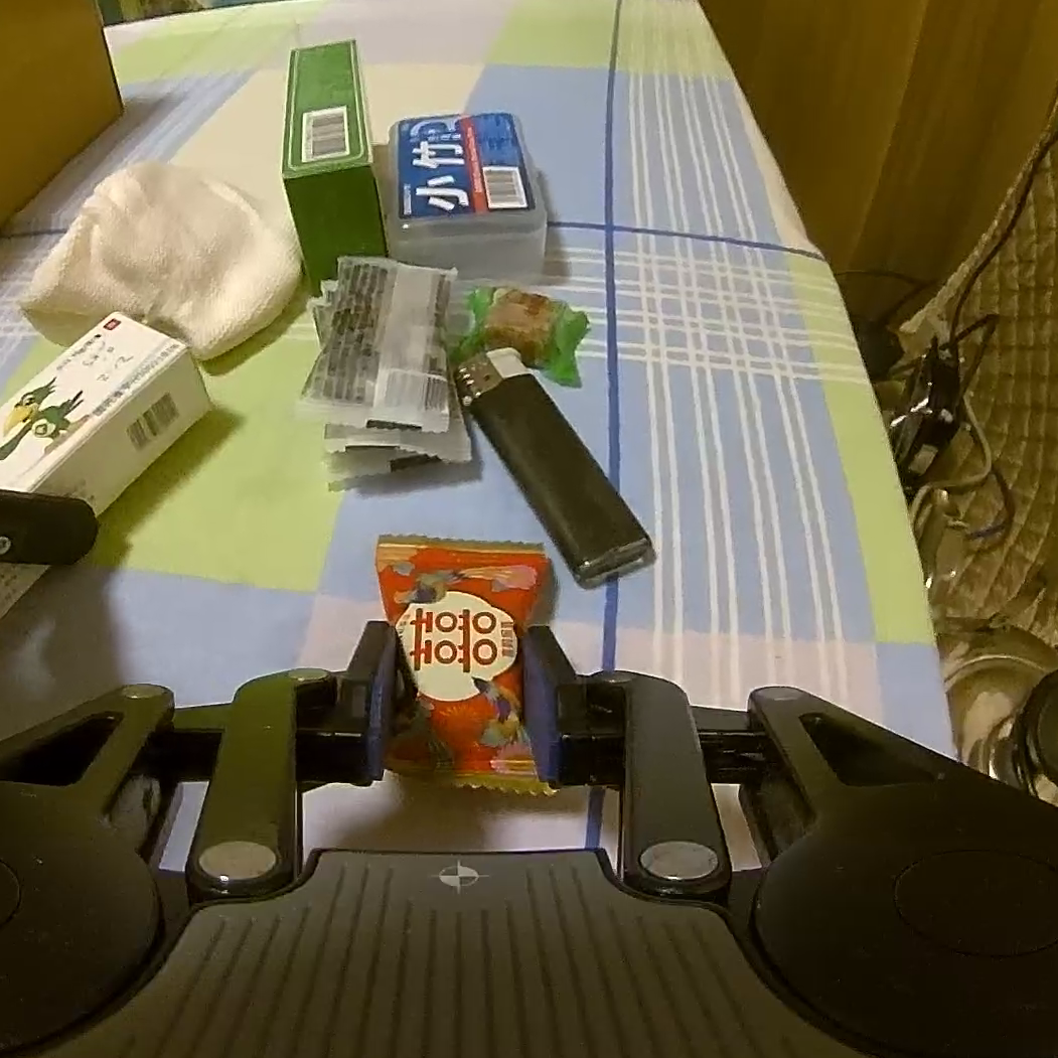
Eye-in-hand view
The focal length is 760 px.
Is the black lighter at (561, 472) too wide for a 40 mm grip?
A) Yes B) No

B

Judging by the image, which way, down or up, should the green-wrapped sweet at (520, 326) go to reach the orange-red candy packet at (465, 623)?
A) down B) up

A

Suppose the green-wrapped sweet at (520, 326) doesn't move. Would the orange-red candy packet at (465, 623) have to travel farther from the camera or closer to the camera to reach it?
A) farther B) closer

A

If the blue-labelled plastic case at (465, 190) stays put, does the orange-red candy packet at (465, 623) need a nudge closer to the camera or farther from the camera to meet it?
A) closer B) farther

B

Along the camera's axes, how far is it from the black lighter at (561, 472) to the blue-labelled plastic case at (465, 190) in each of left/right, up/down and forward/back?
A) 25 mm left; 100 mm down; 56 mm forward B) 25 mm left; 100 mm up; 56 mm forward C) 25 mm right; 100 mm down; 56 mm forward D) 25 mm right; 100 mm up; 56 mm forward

B

